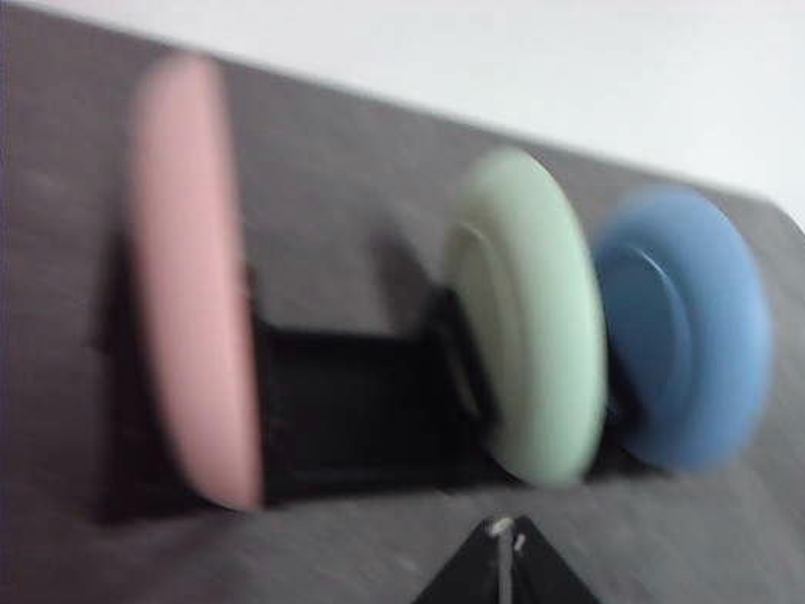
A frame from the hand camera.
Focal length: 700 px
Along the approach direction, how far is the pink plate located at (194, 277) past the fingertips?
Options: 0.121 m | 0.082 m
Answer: 0.121 m
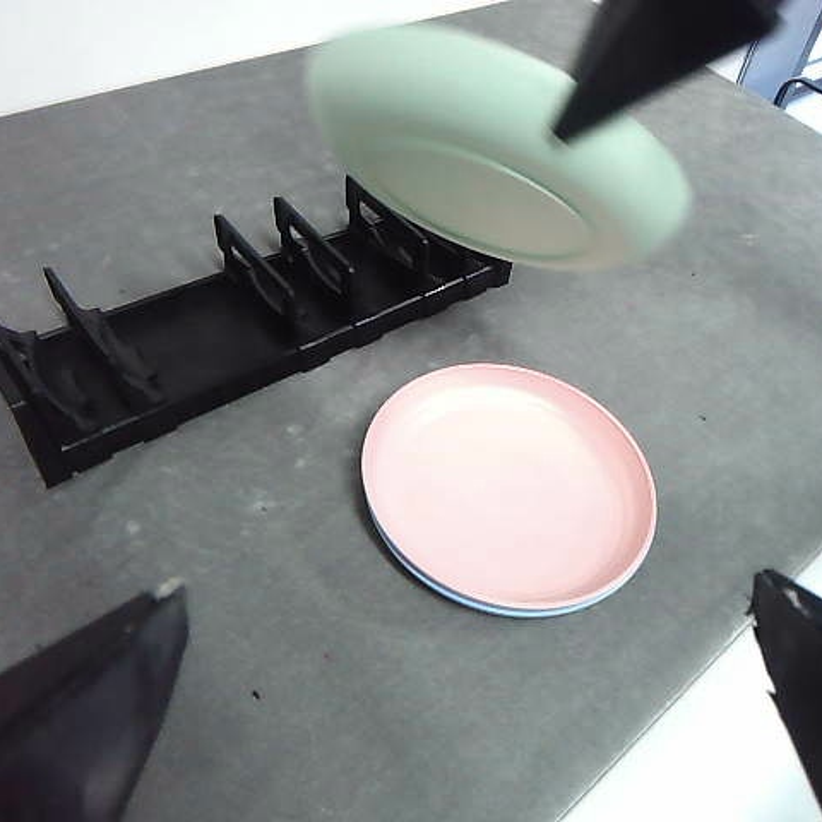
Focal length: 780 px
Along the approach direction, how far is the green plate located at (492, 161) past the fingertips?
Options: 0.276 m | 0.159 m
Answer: 0.276 m
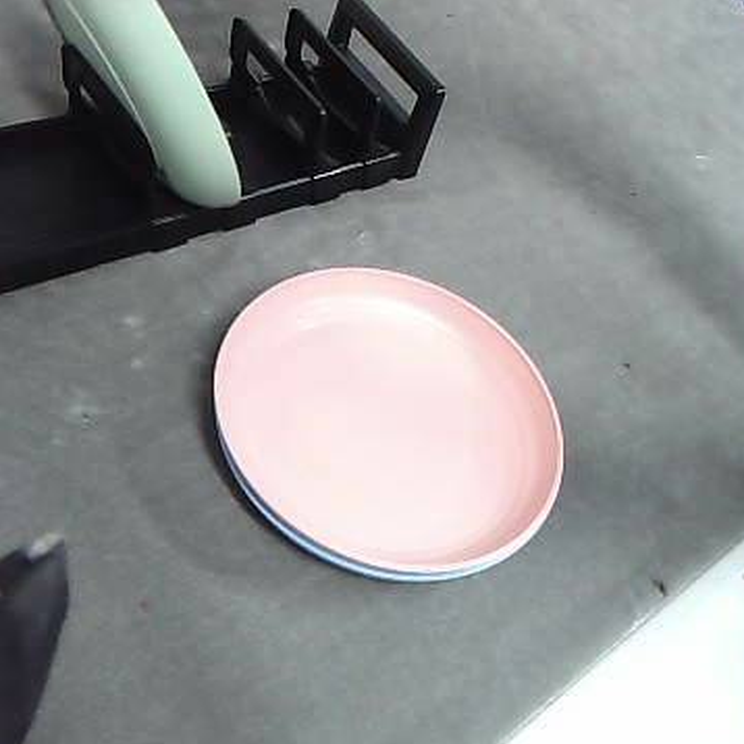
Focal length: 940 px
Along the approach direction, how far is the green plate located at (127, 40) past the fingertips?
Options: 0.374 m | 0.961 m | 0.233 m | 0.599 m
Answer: 0.374 m
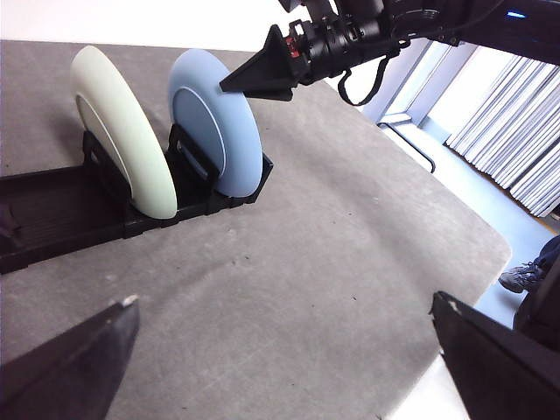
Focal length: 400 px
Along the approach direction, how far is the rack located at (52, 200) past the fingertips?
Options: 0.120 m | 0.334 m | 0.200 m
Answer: 0.334 m
